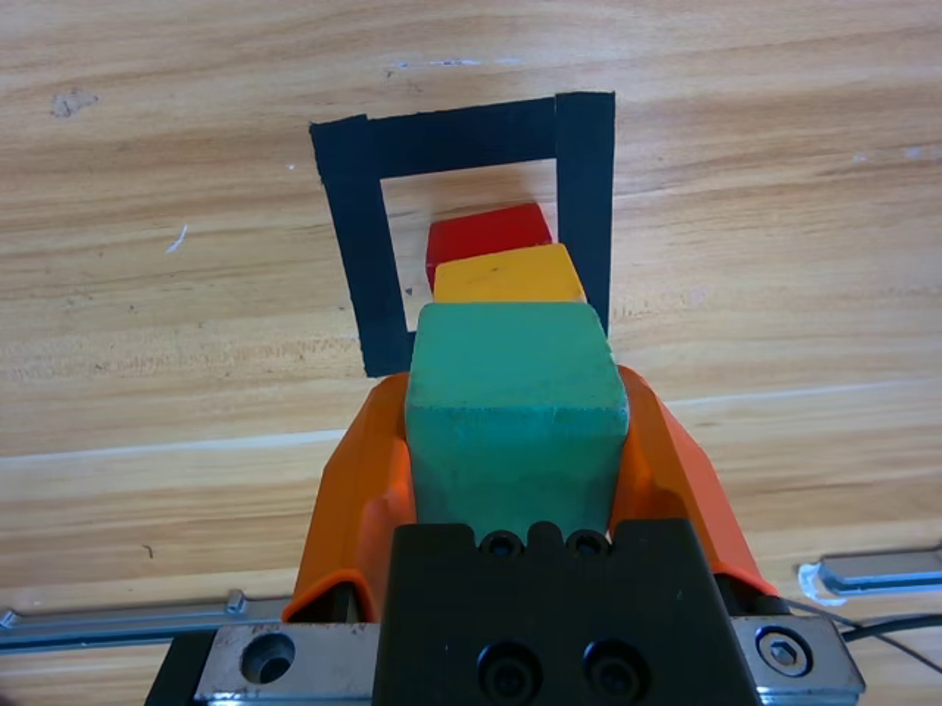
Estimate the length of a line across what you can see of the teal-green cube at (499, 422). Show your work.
Real size ≈ 4.1 cm
Opposite edges: (406, 422), (627, 422)
Apparent size = 627 - 406 = 221 px
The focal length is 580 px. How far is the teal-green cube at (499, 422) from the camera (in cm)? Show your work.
Depth = focal length × real size / apparent size = 580 × 4.1 / 221 = 10.8 cm
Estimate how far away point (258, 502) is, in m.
0.288
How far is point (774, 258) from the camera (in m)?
0.222
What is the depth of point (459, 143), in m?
0.199
